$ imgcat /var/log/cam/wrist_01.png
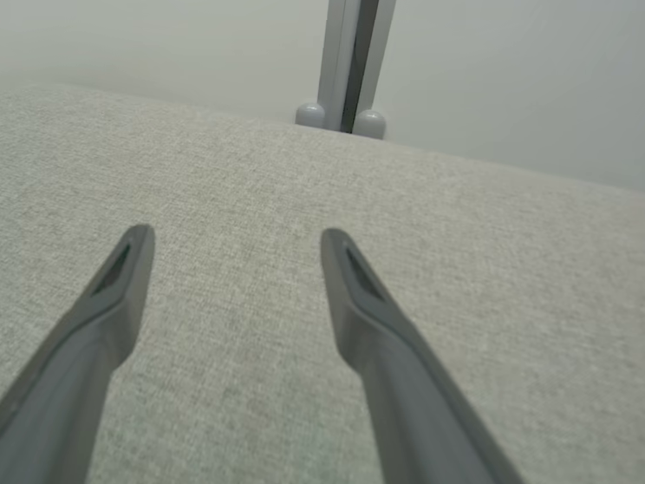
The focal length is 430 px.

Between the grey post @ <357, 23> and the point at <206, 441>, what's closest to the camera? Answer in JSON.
{"answer": "point at <206, 441>"}
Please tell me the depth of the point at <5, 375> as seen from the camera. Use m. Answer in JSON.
{"answer_m": 0.117}
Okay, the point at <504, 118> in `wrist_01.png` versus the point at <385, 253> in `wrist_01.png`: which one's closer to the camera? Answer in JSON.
{"answer": "point at <385, 253> in `wrist_01.png`"}
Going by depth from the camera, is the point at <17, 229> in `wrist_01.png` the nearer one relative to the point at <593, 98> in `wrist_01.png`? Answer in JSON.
{"answer": true}
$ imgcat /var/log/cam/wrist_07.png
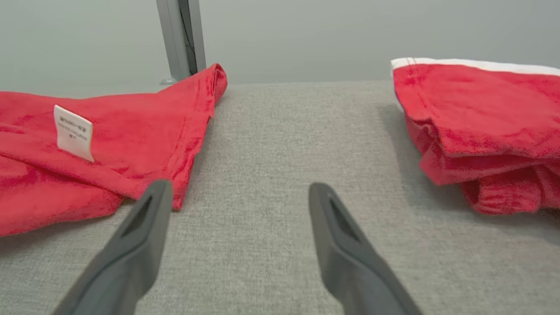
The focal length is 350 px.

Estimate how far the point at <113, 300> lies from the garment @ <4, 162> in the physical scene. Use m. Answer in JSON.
{"answer_m": 0.177}
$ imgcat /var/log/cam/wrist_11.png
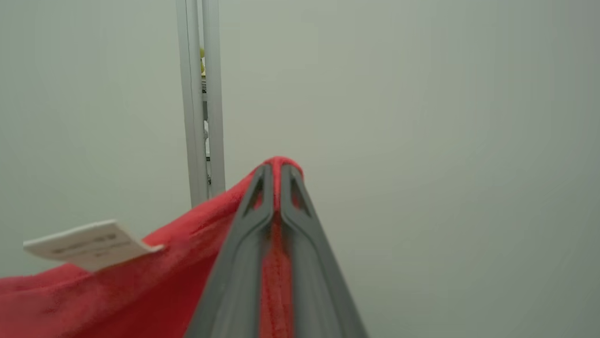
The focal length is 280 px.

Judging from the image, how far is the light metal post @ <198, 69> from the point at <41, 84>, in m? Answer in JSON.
{"answer_m": 0.330}
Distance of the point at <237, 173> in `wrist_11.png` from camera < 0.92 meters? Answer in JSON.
{"answer": true}
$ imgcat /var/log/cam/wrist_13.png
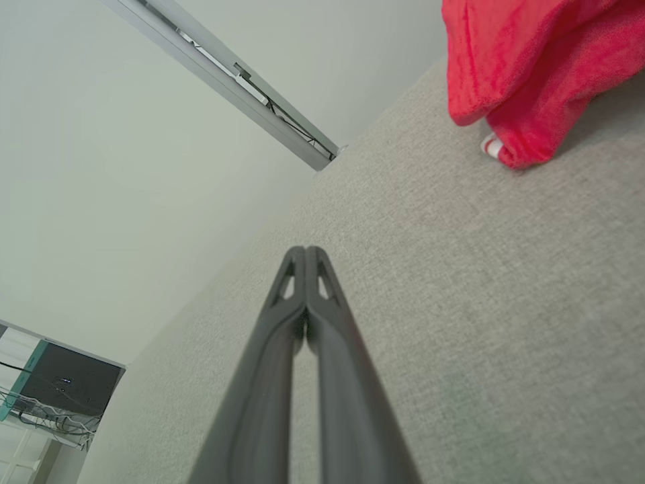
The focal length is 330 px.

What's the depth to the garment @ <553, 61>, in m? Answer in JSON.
{"answer_m": 0.145}
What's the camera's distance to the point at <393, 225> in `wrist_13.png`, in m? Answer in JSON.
{"answer_m": 0.230}
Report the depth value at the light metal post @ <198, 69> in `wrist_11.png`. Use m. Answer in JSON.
{"answer_m": 0.540}
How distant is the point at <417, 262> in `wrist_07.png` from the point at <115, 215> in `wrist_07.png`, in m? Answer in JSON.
{"answer_m": 0.169}
